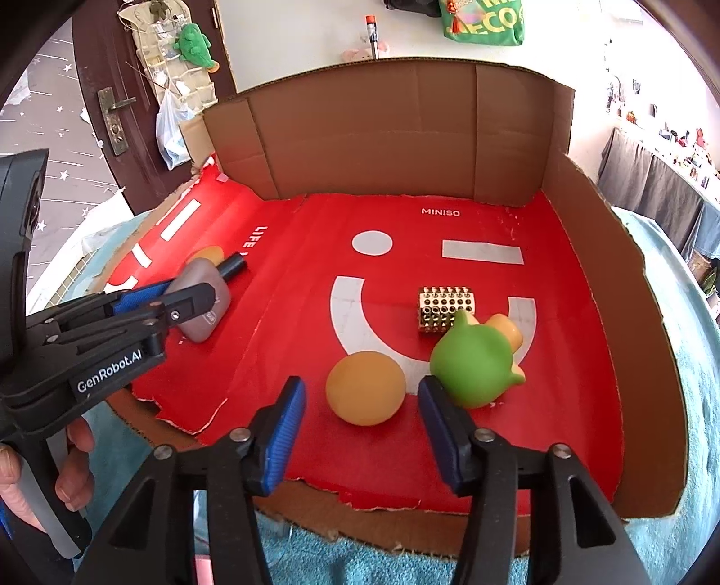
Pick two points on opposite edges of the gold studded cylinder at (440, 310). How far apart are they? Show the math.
Physical size ~ 3.0 cm
Edge pixels: (418, 310), (475, 310)
Size in pixels = 475 - 418 = 57 px
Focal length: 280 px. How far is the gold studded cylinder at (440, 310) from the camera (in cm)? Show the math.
Depth = focal length * physical size / size in pixels = 280 * 3.0 / 57 = 14.7 cm
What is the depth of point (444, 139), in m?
0.197
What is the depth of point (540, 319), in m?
0.150
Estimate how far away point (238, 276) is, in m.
0.213
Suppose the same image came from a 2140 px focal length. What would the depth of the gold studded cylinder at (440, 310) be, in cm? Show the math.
Depth = focal length * physical size / size in pixels = 2140 * 3.0 / 57 = 112.6 cm
